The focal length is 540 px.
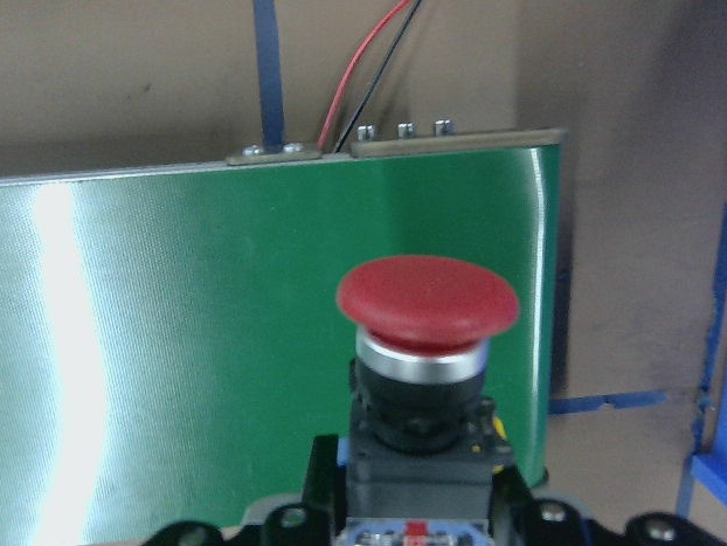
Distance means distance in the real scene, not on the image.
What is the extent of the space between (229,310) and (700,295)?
25.7 centimetres

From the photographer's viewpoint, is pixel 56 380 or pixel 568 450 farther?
pixel 568 450

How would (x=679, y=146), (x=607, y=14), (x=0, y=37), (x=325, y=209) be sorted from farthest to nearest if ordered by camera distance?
(x=679, y=146), (x=607, y=14), (x=0, y=37), (x=325, y=209)

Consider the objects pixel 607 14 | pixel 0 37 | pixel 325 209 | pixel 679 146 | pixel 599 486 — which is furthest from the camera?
pixel 599 486

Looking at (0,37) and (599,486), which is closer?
(0,37)

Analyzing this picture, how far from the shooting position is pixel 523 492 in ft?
0.40

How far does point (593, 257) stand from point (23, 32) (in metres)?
0.29

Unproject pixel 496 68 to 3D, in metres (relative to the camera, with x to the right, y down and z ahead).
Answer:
(0.063, -0.097, 0.256)

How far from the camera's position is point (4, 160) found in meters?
0.25

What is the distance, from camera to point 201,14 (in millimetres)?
237

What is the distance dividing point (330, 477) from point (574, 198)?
20.9 centimetres

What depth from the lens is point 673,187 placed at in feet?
0.92

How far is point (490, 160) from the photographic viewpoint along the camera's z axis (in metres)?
0.20

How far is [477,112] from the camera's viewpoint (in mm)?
261

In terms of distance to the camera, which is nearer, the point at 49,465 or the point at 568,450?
the point at 49,465

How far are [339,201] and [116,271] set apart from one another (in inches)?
3.33

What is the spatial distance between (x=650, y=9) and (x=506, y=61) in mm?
73

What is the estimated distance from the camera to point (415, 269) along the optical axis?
154mm

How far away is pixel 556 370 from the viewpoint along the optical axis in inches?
12.10

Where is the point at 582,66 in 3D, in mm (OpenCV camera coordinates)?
(105, -99, 259)

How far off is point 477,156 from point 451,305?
8.1cm

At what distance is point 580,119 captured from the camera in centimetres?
26.7

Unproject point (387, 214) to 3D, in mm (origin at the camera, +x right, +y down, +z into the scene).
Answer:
(9, -22, 200)
